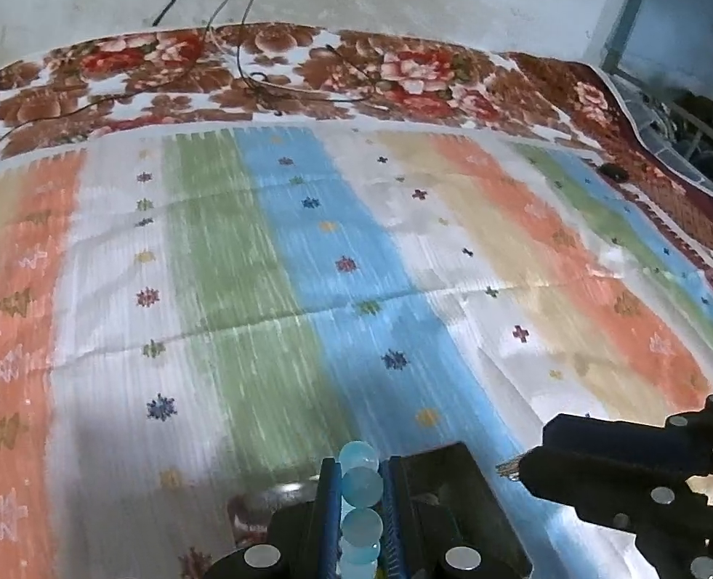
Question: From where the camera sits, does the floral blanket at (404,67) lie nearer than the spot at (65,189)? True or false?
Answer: false

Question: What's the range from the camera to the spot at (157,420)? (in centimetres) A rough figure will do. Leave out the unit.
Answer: 28

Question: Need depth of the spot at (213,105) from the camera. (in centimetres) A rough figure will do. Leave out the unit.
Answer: 71

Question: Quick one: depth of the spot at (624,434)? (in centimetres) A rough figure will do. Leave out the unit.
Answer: 12

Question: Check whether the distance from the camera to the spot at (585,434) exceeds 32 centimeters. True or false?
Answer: false

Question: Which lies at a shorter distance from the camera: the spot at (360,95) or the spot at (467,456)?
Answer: spot at (467,456)

